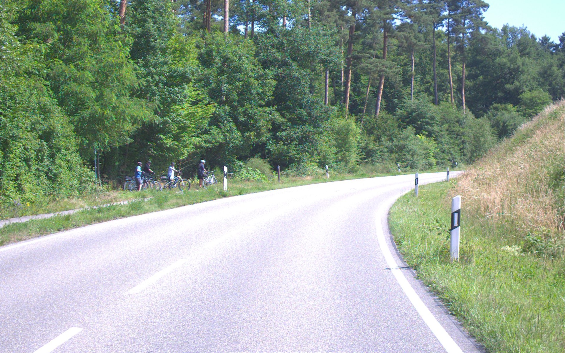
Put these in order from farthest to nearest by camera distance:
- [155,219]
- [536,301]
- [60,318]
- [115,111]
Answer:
[115,111], [155,219], [536,301], [60,318]

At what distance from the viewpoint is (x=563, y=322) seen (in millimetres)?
8761

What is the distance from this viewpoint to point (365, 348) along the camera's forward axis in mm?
8156

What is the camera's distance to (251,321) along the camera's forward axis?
367 inches

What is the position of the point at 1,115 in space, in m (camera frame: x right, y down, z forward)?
(-8.28, -1.70, 29.93)

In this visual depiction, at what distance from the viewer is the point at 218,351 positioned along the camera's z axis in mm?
7988

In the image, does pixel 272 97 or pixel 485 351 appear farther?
pixel 272 97

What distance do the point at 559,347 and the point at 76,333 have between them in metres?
3.96

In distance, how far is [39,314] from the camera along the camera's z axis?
962 cm

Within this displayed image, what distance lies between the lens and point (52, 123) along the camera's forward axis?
34494 mm

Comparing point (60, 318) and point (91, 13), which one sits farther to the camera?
point (91, 13)

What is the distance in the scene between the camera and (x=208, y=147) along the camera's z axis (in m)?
65.4

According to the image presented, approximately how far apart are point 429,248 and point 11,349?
873 centimetres

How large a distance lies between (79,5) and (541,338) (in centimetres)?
3649

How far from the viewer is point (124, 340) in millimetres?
8336

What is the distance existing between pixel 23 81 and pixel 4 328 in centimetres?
2329

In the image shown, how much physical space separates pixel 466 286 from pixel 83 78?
3127 centimetres

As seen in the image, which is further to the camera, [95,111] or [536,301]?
[95,111]

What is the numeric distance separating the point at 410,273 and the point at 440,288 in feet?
6.50

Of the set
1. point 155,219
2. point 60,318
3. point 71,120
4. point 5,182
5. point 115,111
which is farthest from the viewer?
point 115,111

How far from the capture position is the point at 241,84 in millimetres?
71832

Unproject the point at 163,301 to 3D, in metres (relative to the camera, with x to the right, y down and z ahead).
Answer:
(-1.22, 1.33, 10.48)

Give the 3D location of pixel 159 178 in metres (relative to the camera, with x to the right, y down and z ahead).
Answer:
(-6.33, 0.29, 52.64)
